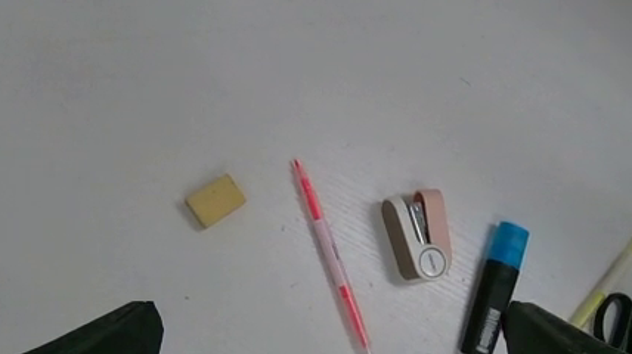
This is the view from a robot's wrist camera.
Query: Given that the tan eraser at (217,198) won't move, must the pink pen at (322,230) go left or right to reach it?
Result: Left
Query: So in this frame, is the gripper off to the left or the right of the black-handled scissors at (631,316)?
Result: Left
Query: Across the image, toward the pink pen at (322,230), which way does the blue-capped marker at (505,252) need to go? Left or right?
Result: Left
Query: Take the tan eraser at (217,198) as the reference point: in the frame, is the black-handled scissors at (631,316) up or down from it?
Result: Down
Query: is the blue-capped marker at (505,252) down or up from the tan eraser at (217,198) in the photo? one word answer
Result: Down
